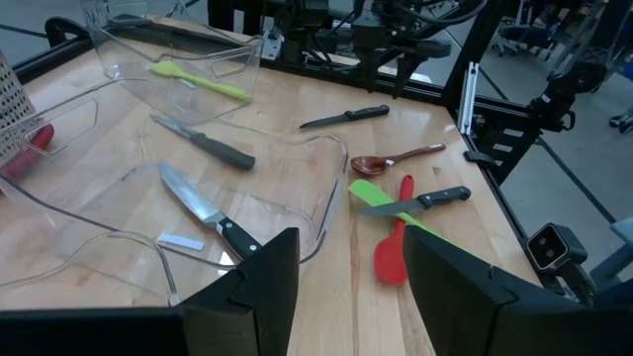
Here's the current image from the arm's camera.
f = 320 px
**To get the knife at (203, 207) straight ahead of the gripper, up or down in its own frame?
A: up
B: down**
B

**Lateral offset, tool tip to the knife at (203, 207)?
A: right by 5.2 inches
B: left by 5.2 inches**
B

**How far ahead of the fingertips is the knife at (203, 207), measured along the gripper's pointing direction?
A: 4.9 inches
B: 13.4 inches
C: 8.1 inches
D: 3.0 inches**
C

